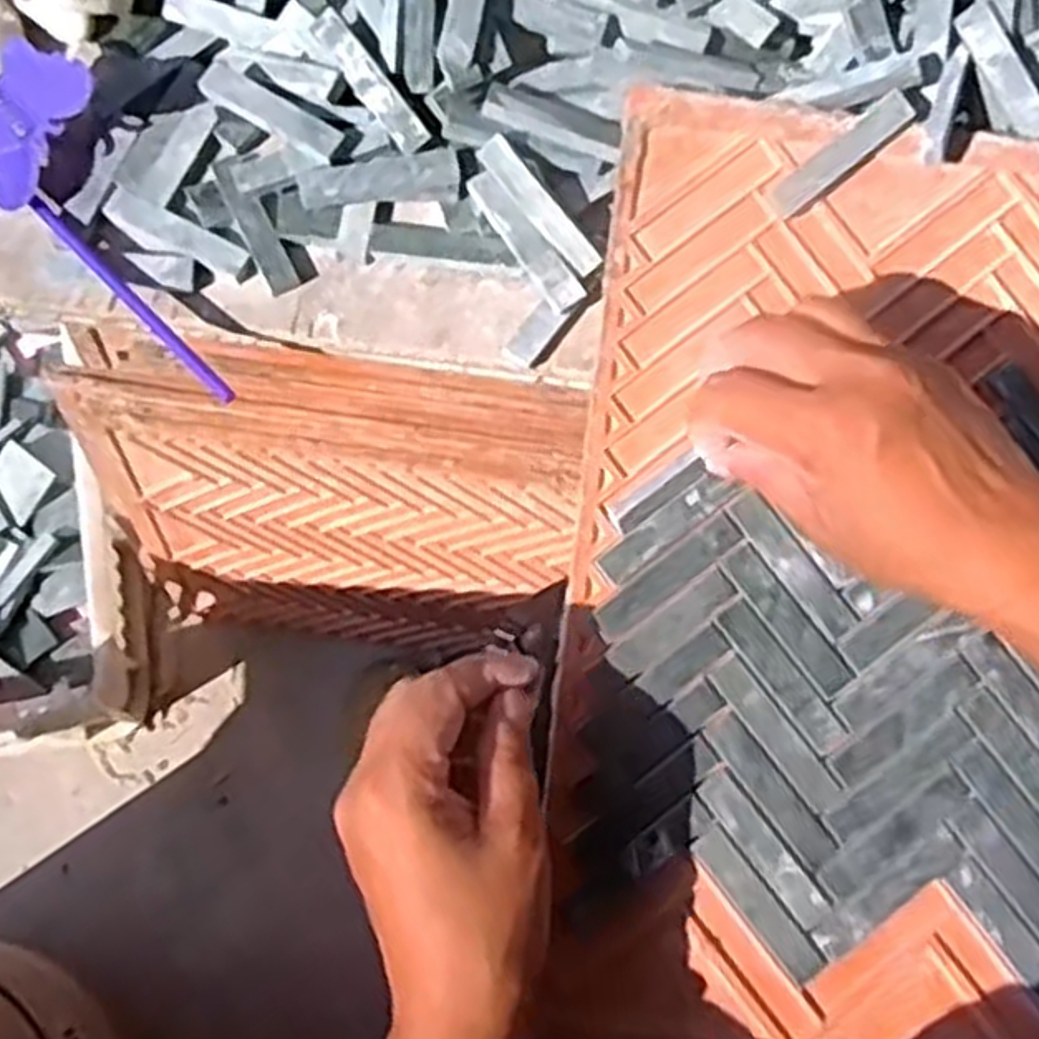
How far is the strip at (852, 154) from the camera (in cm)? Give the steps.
Edges: (774, 210), (912, 98)
True size: about 6.8 cm
Size in the image = sqrt((912 - 774)^2 + (210 - 98)^2) = 178 px
Focal length: about 1150 px
Depth = focal length * true size / size in the image = 1150 * 6.8 / 178 = 43.9 cm
